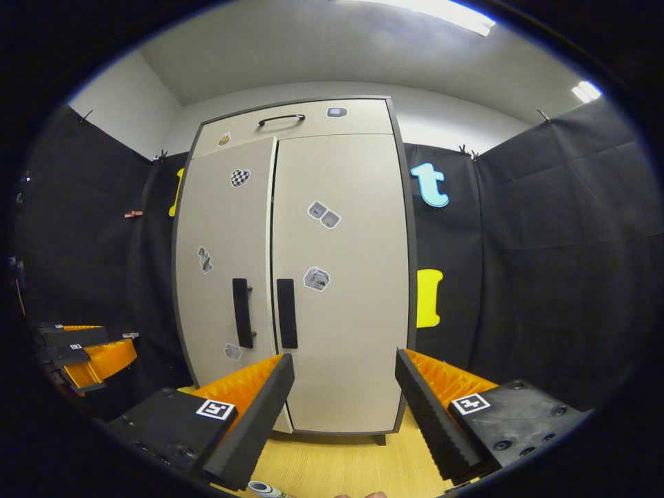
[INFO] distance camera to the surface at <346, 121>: 43.1 centimeters
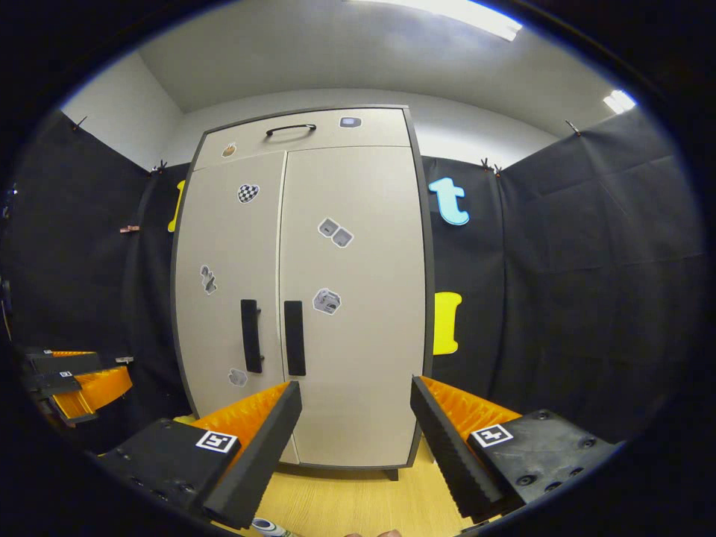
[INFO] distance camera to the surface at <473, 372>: 95.7 centimeters
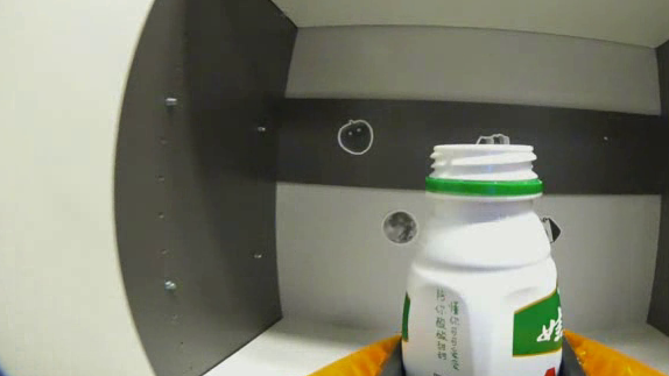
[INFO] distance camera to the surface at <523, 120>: 38.5 centimeters
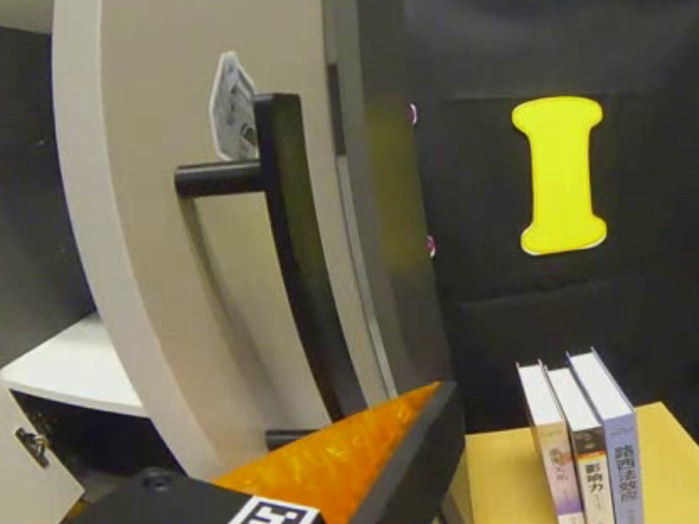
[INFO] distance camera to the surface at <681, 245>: 89.6 centimeters
